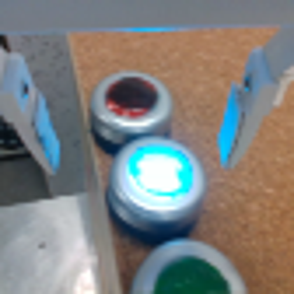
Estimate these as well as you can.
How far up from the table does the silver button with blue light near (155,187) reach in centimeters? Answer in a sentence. I'd say 4.4 cm.
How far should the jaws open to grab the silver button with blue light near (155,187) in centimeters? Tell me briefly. Probably around 6.0 cm.
